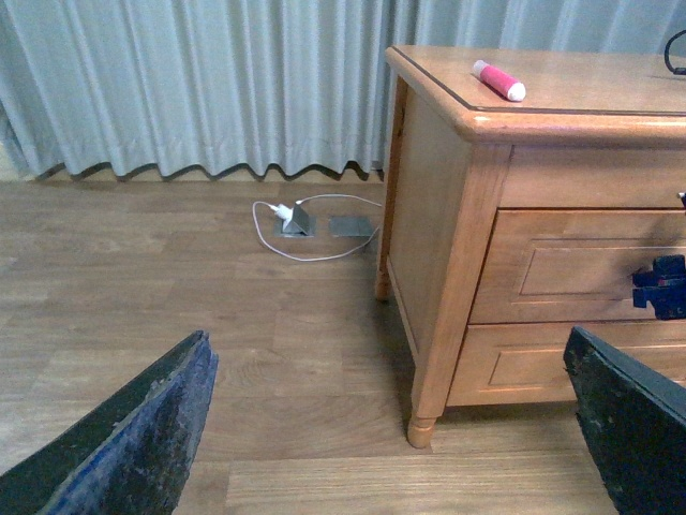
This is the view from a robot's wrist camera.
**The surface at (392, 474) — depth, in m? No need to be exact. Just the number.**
0.63

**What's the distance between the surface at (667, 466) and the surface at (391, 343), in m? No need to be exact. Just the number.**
0.80

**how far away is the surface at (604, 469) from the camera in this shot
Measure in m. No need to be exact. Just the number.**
0.09

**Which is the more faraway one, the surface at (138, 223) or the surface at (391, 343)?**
surface at (138, 223)

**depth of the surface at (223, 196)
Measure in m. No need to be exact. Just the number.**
1.40

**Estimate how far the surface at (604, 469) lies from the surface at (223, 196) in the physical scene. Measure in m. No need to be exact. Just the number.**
1.41

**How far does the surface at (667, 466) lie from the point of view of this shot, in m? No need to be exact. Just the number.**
0.07

